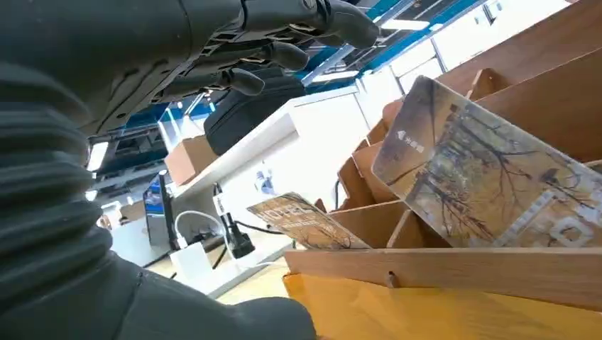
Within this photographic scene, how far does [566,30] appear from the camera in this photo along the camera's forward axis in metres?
0.165

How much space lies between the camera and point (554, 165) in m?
0.094

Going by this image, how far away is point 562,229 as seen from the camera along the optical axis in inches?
3.76

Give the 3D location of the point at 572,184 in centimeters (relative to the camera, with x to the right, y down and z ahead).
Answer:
(8.0, 0.3, 9.1)

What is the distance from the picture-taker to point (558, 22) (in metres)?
0.167

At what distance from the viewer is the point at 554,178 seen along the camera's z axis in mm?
95

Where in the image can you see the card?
(490, 180)

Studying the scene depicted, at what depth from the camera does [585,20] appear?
0.520 ft

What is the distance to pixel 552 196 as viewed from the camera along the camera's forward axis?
0.315 feet

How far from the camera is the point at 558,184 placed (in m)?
0.094

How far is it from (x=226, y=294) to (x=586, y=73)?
39.9 cm

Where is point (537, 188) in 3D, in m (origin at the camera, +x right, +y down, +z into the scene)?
(0.075, 0.004, 0.099)
